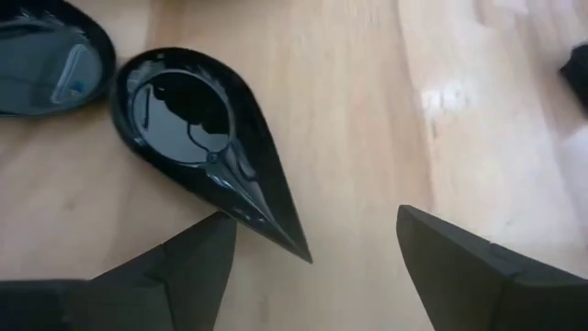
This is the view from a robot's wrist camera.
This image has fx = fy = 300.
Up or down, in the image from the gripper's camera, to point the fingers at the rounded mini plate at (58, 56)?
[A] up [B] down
A
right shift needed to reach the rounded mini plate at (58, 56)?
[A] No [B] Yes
A
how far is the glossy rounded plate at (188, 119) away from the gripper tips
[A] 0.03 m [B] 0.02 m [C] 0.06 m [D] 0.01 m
C
